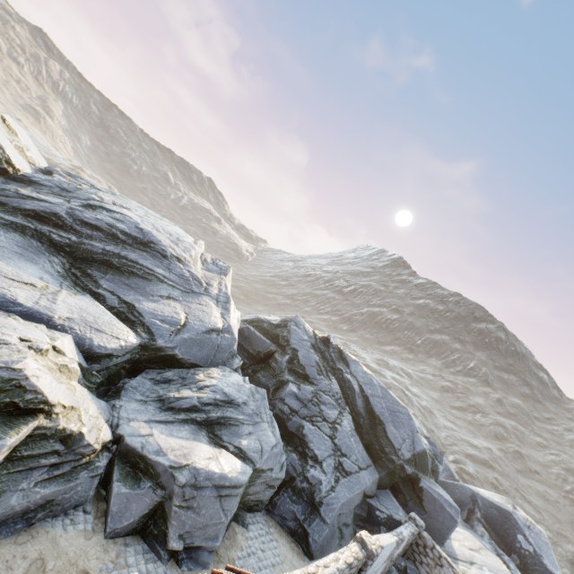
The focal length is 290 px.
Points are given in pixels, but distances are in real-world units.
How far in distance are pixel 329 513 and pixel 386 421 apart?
23.4 ft

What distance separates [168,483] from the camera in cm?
834

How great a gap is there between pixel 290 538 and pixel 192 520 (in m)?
5.75

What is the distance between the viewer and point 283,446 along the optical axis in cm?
1385

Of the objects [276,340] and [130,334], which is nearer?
[130,334]

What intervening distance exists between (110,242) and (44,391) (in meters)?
9.69

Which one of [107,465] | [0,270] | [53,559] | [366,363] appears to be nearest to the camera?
[53,559]

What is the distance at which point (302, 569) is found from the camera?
6934 mm

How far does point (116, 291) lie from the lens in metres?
12.5

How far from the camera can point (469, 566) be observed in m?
14.3

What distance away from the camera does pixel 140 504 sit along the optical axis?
8000 millimetres

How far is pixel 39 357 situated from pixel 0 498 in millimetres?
2942

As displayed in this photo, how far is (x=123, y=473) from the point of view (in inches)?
326

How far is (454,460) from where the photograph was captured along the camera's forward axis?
1379 inches

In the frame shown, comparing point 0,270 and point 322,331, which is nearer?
point 0,270

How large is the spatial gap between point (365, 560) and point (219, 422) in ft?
21.1

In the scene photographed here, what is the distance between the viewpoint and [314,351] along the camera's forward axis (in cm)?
1947

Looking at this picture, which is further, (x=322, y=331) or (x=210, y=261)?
(x=322, y=331)

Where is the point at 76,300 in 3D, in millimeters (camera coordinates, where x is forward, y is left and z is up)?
(10664, 7815, -483)

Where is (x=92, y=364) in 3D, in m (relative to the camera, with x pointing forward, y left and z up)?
(9.56, 6.47, -2.58)

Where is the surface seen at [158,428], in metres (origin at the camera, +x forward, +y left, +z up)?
(9.78, 4.39, -4.81)

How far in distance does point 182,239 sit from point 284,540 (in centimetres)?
1654

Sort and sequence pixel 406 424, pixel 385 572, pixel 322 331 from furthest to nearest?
1. pixel 322 331
2. pixel 406 424
3. pixel 385 572
